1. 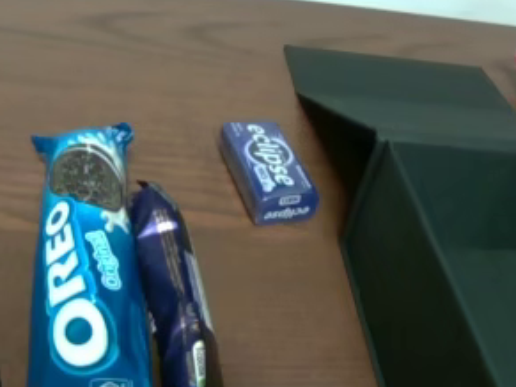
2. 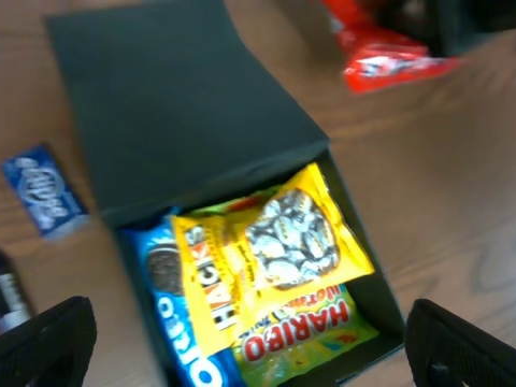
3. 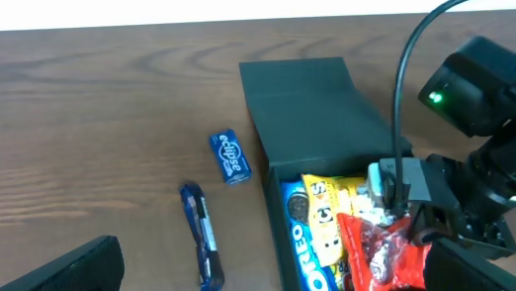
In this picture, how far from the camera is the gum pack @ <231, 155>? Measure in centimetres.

46.0

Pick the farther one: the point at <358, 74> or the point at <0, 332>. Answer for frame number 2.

point at <358, 74>

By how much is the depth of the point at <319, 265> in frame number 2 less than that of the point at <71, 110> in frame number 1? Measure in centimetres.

10.0

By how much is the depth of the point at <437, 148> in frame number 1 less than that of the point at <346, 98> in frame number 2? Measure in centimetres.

13.5

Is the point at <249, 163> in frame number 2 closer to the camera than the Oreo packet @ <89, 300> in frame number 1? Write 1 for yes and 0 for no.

0

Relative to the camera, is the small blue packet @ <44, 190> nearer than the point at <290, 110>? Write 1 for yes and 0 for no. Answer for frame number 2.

1

